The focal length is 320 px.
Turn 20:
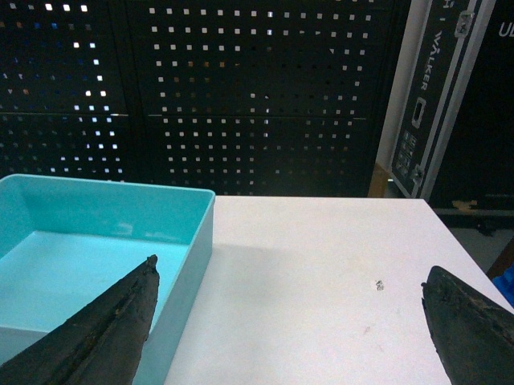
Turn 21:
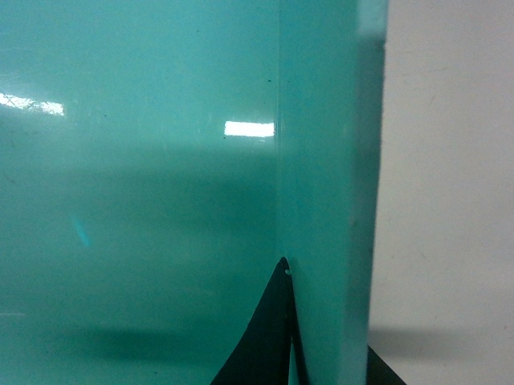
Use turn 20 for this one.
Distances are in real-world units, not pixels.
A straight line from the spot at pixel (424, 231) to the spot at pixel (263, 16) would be 0.547 m long.
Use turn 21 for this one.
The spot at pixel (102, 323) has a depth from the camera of 0.150 m.
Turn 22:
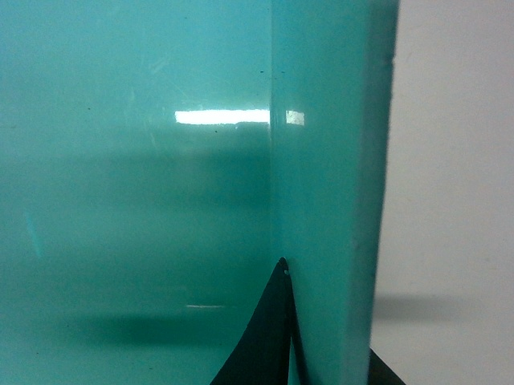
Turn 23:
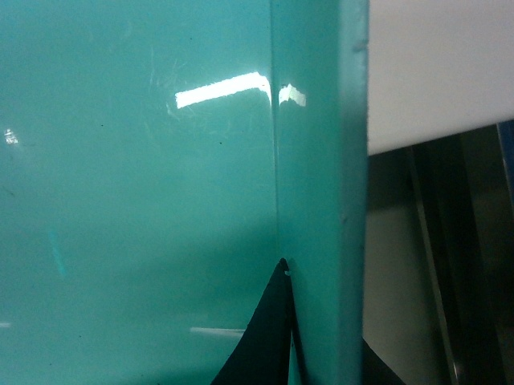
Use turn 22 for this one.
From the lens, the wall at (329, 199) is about 0.062 m away.
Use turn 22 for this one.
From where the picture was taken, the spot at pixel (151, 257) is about 0.149 m away.
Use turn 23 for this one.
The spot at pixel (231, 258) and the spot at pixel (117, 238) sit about 0.053 m from each other.
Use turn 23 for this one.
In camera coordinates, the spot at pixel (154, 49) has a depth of 0.131 m.
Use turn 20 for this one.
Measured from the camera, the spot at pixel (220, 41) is 0.716 m away.
